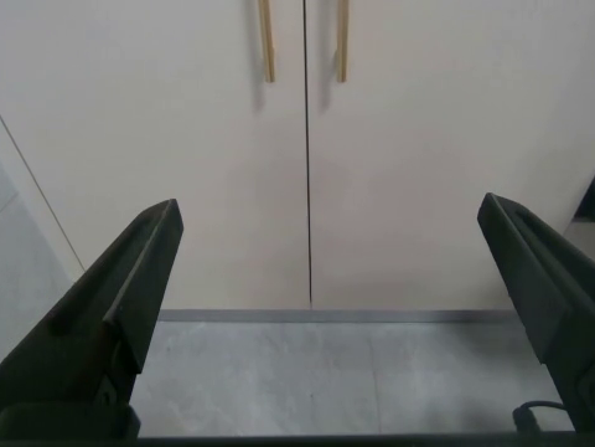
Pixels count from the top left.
[request] distance from camera to the point at (36,283)?
A) 14 in B) 24 in
[reply] B
[request] If you measured straight from the point at (227,145) to the point at (482,359) with a ruler, what would you get?
A) 39 in B) 24 in
[reply] B
[request] From the camera, how far is the point at (244,117)?
A) 34 in B) 20 in
[reply] B
[request] Can you tell if the point at (518,353) is closer to the camera than the point at (227,145)?
A) No B) Yes
[reply] A
[request] As seen in the photo, which lies farther from the camera: the point at (482,359) or the point at (26,92)?
A) the point at (26,92) B) the point at (482,359)
[reply] B
[request] distance camera the point at (520,159)
A) 21 in B) 82 in C) 42 in
[reply] A
[request] how far between the point at (518,353) and the point at (36,283)
A) 151 in B) 33 in C) 16 in D) 71 in
[reply] B
